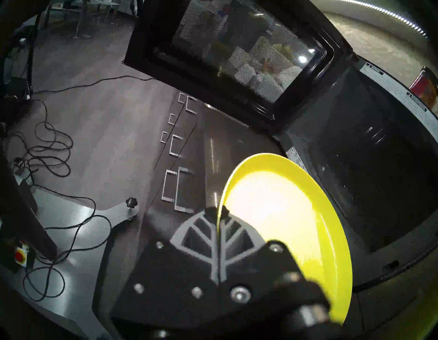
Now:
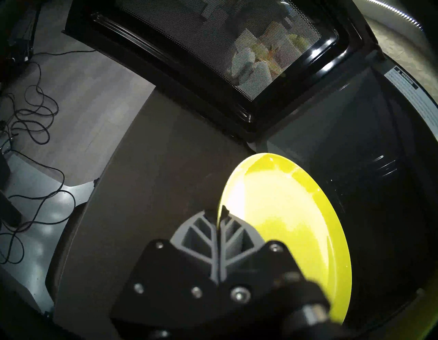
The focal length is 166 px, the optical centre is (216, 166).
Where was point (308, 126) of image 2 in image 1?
[314, 114]
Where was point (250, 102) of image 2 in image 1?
[272, 104]
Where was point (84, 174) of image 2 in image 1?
[114, 197]
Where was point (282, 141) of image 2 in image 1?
[297, 129]
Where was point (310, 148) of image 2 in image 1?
[318, 131]
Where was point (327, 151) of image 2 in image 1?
[331, 131]
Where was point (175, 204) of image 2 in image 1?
hidden
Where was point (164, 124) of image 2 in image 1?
[220, 128]
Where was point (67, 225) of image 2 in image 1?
[106, 247]
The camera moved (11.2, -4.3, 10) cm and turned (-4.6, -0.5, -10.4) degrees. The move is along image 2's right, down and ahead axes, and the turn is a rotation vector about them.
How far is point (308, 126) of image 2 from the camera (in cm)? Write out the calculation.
Same point in image 1: (314, 114)
Lens distortion: too large to triangulate
Depth ≈ 31.3 cm
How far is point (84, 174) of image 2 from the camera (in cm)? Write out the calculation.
Same point in image 1: (114, 197)
Lens distortion: too large to triangulate
Depth ≈ 85.8 cm
